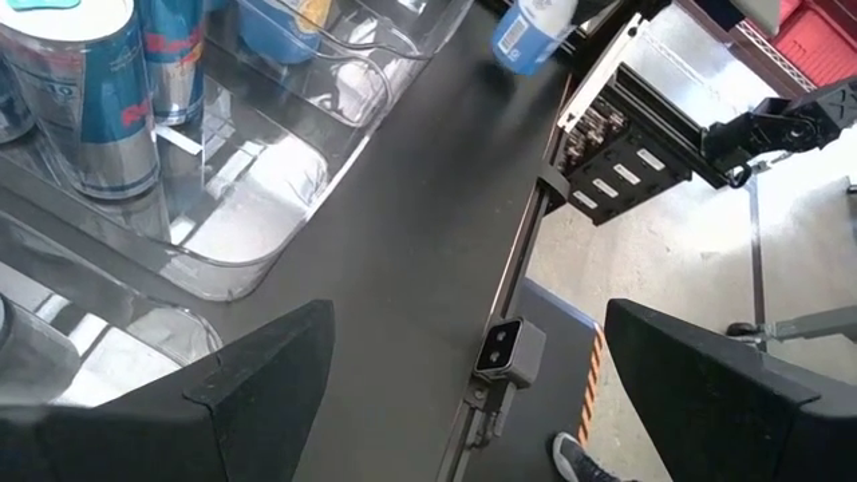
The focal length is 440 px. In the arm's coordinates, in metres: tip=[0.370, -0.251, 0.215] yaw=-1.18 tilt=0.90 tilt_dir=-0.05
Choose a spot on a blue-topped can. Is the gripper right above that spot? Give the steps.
Blue-topped can: pixel (281, 22)
Where the gripper would land: (291, 401)
Offset right in the picture ≈ -0.055 m
Offset up in the picture ≈ 0.274 m
Picture right, in the arm's axes = (cos(yaw), sin(yaw)) = (cos(-1.18), sin(-1.18)) = (0.381, -0.925)
Picture up, in the arm's axes = (-sin(yaw), cos(yaw)) = (0.925, 0.381)
Move = offset right × picture right + offset up × picture up = -0.055 × (0.381, -0.925) + 0.274 × (0.925, 0.381) = (0.232, 0.155) m
New position = tip + move = (0.370, -0.251) + (0.232, 0.155) = (0.602, -0.096) m
Distance to move = √(0.232² + 0.155²) = 0.279 m
Lined up (within 0.02 m)? 0.279 ≥ 0.02, so no
